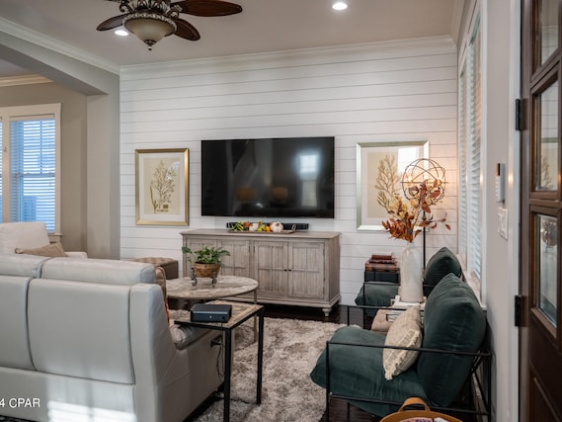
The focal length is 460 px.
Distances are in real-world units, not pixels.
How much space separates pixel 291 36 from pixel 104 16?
1.91m

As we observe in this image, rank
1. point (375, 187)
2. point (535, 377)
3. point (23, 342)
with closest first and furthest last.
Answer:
1. point (535, 377)
2. point (23, 342)
3. point (375, 187)

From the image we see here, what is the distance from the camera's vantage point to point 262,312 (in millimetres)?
2765

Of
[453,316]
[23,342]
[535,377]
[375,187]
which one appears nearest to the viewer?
[535,377]

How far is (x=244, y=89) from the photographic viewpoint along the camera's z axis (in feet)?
18.8

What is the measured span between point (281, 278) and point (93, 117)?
3430mm

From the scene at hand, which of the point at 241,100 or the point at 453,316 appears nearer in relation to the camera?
the point at 453,316

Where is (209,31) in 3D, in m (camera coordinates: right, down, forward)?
(-0.75, -1.90, 4.82)

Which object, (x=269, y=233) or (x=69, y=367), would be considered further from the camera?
(x=269, y=233)

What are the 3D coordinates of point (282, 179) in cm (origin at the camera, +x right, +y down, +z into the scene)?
(2, -38, 548)

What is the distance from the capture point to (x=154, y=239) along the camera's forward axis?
620 cm

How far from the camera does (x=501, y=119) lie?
1.87 metres

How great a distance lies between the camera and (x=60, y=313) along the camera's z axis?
226cm

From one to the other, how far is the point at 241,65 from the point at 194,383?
4.23 metres

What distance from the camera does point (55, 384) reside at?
2329 millimetres

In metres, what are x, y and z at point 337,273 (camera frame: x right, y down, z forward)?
(0.65, 0.72, 5.24)

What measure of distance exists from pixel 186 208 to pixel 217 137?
39.9 inches

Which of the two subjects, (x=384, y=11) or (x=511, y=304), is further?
(x=384, y=11)

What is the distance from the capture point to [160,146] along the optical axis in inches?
242

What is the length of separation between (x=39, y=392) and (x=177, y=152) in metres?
4.07

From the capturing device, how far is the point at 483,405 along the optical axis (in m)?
2.43

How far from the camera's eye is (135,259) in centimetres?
607

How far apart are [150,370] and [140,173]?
4.48 meters
